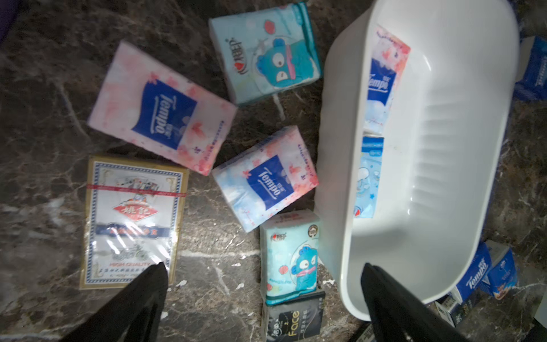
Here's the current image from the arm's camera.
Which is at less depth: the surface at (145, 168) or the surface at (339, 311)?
surface at (145, 168)

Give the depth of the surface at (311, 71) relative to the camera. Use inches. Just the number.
5.7

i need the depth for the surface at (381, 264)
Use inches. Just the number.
8.2

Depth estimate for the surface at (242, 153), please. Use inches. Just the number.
6.2

